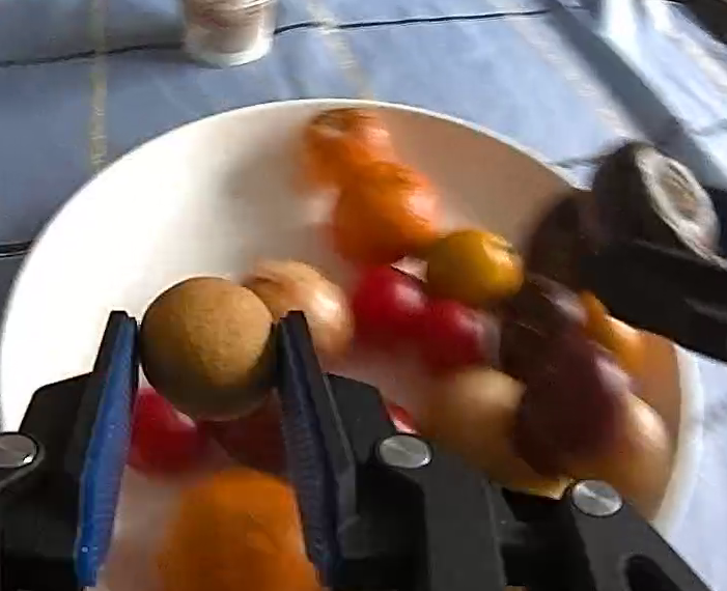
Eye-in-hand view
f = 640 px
[INFO] which farther point x=38, y=335 or point x=398, y=62: Point x=398, y=62.
[INFO] camera range to point x=610, y=104: 395 millimeters.
[INFO] 3D dist point x=493, y=332 to point x=637, y=300: 97 millimeters.
